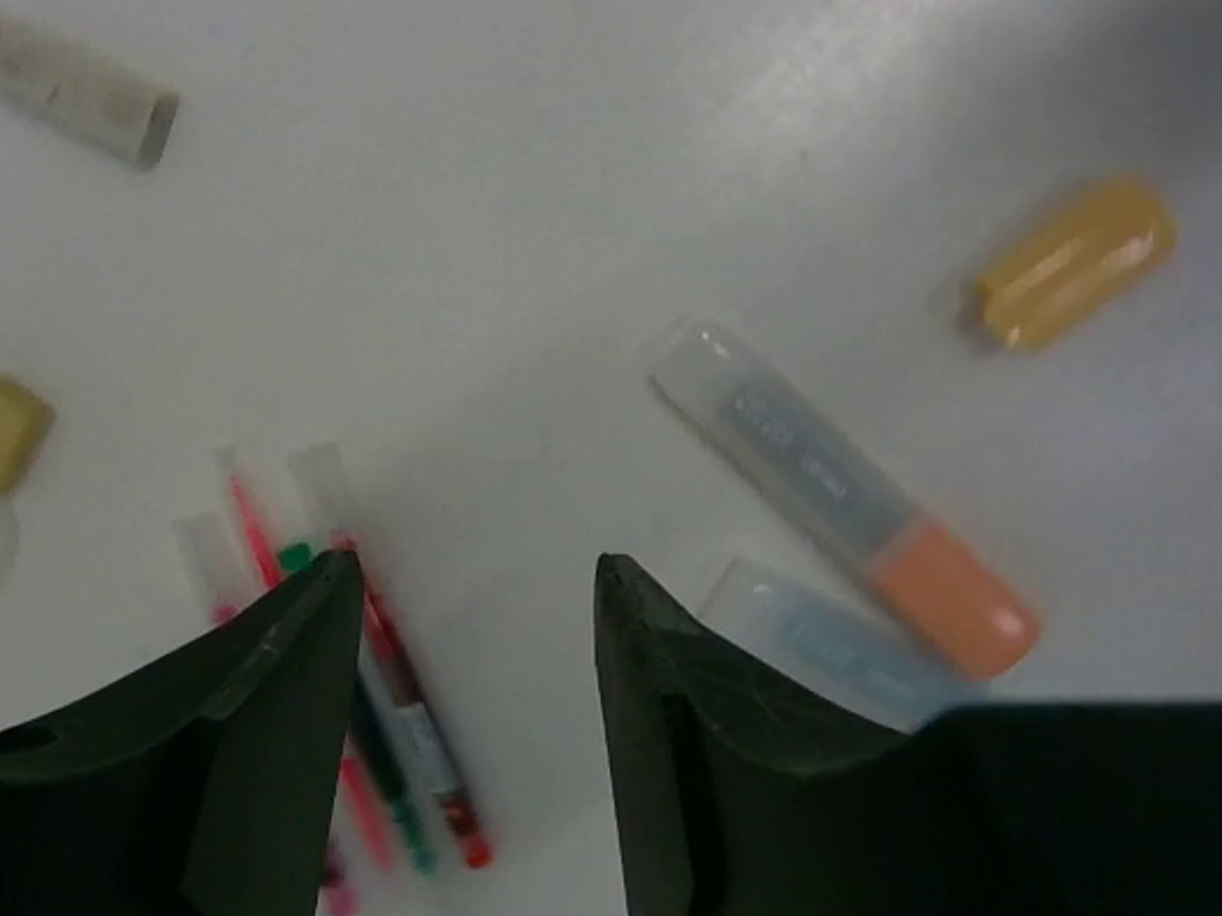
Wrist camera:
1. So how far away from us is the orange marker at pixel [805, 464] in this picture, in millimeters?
232 millimeters
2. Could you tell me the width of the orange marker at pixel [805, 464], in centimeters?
2.3 centimeters
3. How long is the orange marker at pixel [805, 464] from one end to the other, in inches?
4.6 inches
